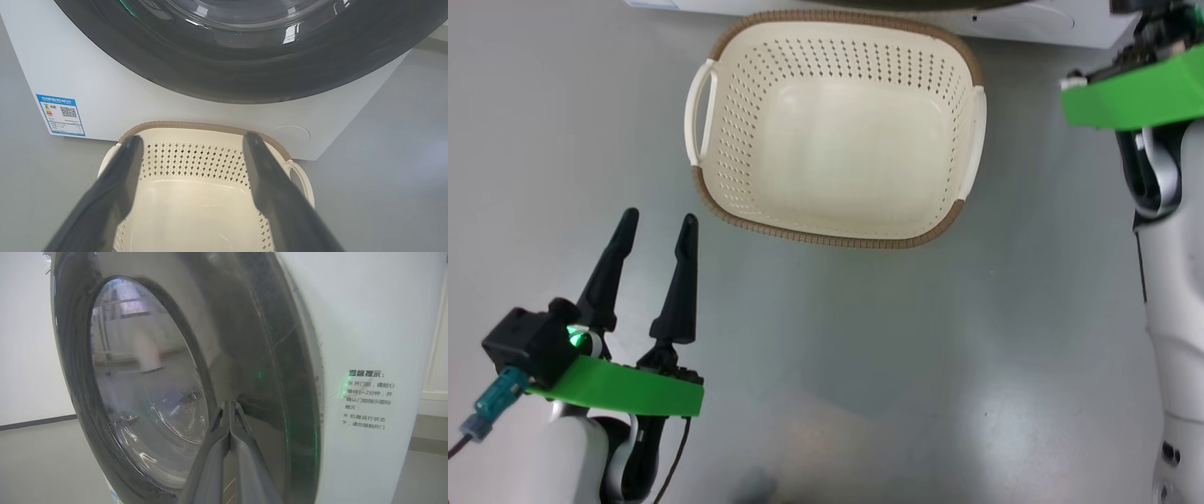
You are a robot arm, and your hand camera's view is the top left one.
[request] What is the distance between the camera and point x=176, y=219?
[reply] 45.6 centimeters
[request] Pick the farther one: the washing machine door @ x=231, y=66 or the blue label @ x=61, y=116.
[reply] The blue label
[request] Where along the depth axis is the basket @ x=190, y=220, counting from the camera?
[reply] 46.1 centimeters
[request] Could you estimate how far point x=22, y=175 is from the camera?
[reply] 43.2 centimeters
[request] Judging by depth only, is point x=311, y=144 nearer to the viewer than point x=107, y=19?
[reply] No
[request] Distance of point x=185, y=95 from the lens?
[reply] 41.0 centimeters
[request] What is the distance between the camera and point x=133, y=14?
[reply] 27.3 centimeters
